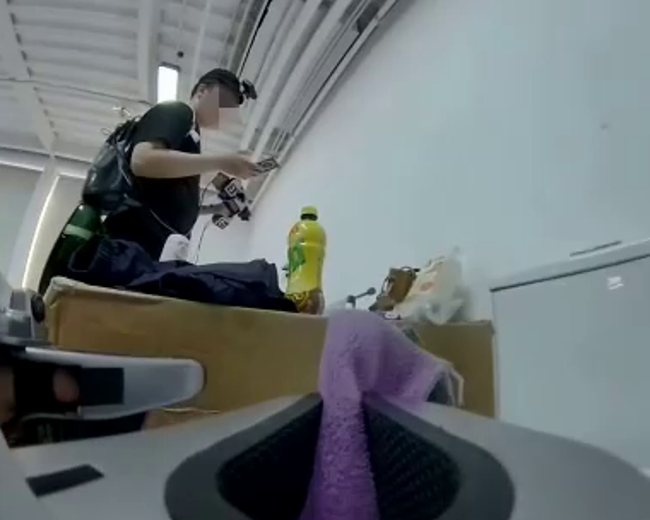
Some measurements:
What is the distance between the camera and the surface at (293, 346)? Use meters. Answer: 0.317
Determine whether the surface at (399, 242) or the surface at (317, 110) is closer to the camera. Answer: surface at (399, 242)
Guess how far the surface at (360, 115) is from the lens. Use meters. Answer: 1.390
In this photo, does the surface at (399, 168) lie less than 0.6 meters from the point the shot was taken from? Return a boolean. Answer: false
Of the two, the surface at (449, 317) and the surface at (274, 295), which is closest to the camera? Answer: surface at (274, 295)
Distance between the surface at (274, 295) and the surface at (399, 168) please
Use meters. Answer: 0.881
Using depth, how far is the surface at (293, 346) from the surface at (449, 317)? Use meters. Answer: 0.331
